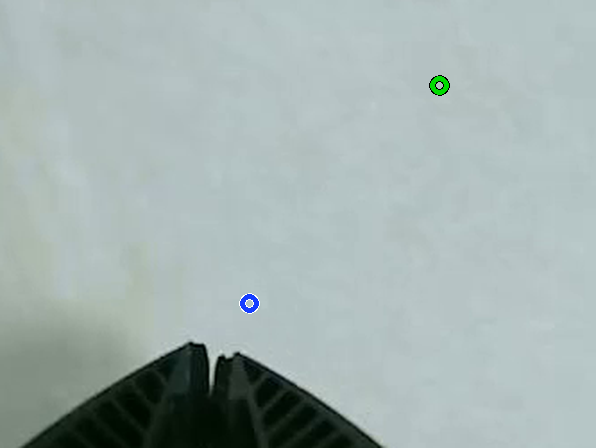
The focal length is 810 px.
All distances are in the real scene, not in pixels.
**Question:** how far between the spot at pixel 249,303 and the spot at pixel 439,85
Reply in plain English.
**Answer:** The spot at pixel 249,303 and the spot at pixel 439,85 are 58 millimetres apart.

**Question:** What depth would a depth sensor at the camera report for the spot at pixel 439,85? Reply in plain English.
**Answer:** Measured from the camera, the spot at pixel 439,85 is 166 millimetres away.

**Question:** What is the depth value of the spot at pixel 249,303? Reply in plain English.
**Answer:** The spot at pixel 249,303 lies at roughly 150 millimetres from the camera.

